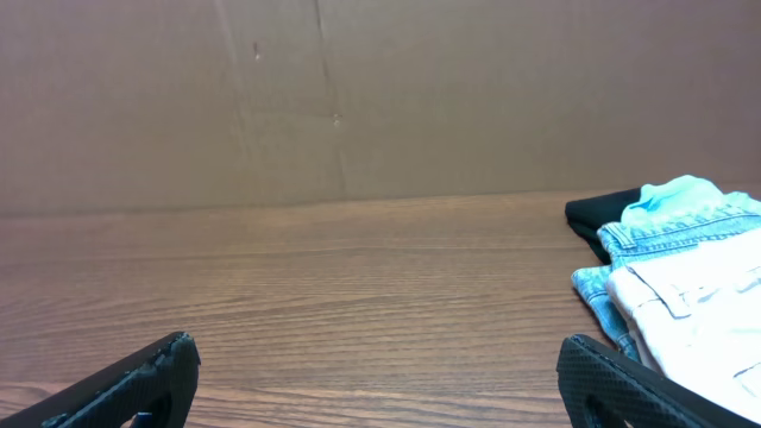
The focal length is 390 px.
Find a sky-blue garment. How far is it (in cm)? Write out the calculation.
Location: (687, 192)
Opposite edges: (628, 205), (716, 187)
Size in pixels = √((716 − 628)² + (205 − 187)²) = 90 px
Real size ≈ 10.3 cm
Depth = focal length × real size / size in pixels = 390 × 10.3 / 90 = 44.6 cm
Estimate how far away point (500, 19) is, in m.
0.518
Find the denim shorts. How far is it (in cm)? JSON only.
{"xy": [661, 235], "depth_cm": 36.5}
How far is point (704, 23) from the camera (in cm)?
50.2
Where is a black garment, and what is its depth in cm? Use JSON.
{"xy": [592, 212], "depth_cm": 46.2}
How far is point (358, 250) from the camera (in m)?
0.500
